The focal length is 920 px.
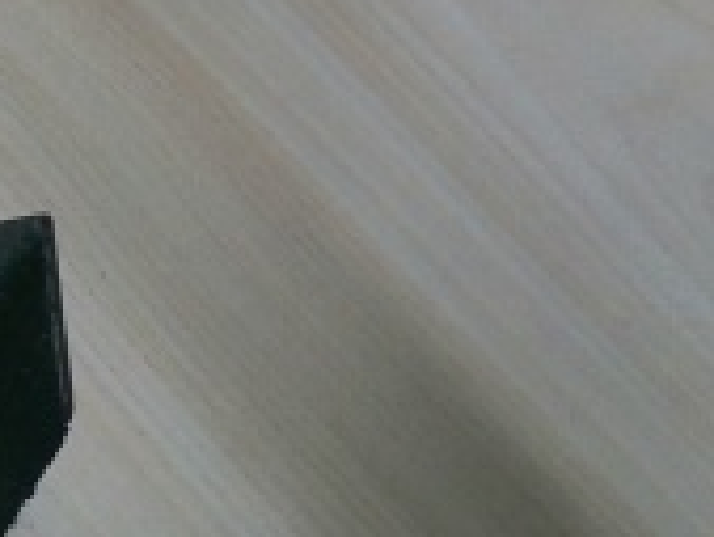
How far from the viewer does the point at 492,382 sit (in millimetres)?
164

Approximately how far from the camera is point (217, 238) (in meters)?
0.171

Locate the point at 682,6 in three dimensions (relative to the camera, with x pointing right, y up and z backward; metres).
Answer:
(0.065, 0.052, -0.177)

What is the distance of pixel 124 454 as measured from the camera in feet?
0.539

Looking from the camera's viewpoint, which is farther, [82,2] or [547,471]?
[82,2]

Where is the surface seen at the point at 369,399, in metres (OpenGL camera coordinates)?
(0.002, -0.023, -0.165)

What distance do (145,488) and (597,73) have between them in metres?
0.113

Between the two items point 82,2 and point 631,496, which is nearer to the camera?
point 631,496

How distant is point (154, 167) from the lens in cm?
17.4

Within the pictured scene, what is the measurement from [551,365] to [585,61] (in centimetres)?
6.0

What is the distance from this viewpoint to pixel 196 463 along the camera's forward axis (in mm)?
164

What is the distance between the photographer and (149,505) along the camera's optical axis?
162mm

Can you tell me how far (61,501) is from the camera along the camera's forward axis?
16.3 centimetres

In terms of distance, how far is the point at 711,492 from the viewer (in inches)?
6.27

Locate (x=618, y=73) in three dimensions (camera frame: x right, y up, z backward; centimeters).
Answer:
(5.1, 3.8, -17.4)

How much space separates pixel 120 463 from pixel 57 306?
0.078 metres

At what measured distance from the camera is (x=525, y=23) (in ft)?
0.581

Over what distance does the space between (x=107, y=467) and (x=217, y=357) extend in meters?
0.026

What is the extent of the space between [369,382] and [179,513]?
3.9cm
